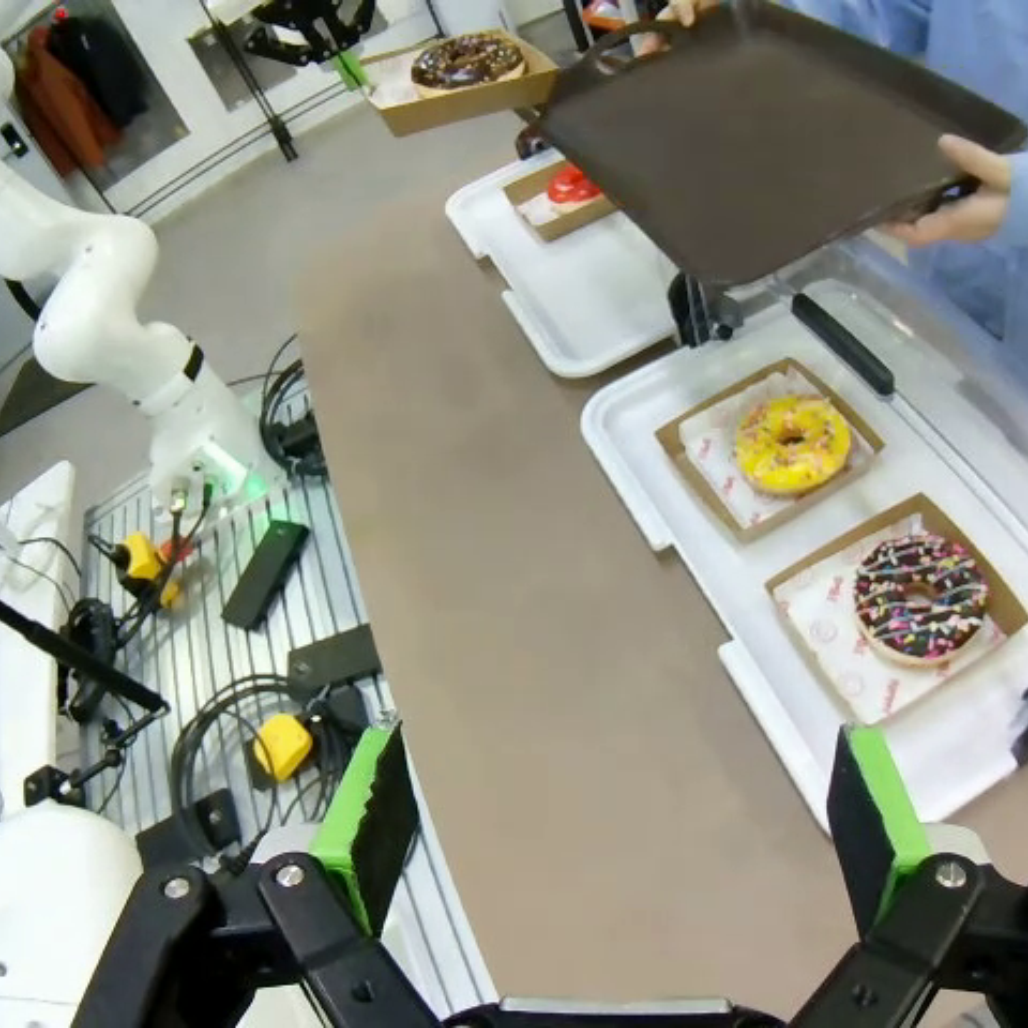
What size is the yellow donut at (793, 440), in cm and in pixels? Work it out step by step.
True size ~ 9.1 cm
Edges: (742, 468), (842, 418)
Size in pixels = sqrt((842 - 742)**2 + (468 - 418)**2) = 112 px
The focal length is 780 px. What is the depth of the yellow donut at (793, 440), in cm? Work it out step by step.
Distance from the camera = focal length * true size / size in pixels = 780 * 9.1 / 112 = 63.4 cm
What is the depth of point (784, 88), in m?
0.54
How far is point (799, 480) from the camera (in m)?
0.58
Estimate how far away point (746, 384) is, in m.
0.65
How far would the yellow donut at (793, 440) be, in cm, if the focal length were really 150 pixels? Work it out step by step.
Distance from the camera = focal length * true size / size in pixels = 150 * 9.1 / 112 = 12.2 cm
